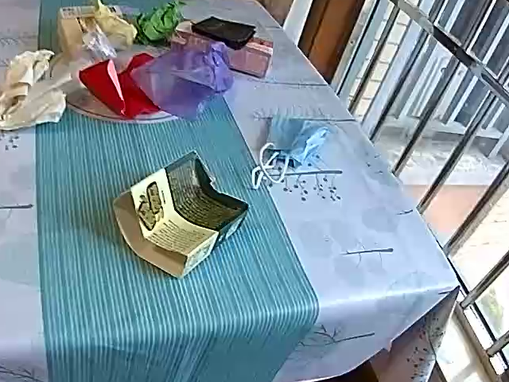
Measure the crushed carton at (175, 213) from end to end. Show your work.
Actual size ≈ 8.0 cm
Endpoints: (142, 180), (211, 249)
Size in the image = sqrt((211 - 142)^2 + (249 - 180)^2) = 98 px
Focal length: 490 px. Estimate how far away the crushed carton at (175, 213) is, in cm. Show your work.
Distance from the camera = focal length * actual size / size in the image = 490 * 8.0 / 98 = 40.0 cm
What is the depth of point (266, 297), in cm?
41.1
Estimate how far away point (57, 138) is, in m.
0.479
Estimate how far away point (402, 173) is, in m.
1.072
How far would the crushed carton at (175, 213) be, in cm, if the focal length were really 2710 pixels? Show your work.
Distance from the camera = focal length * actual size / size in the image = 2710 * 8.0 / 98 = 221.2 cm
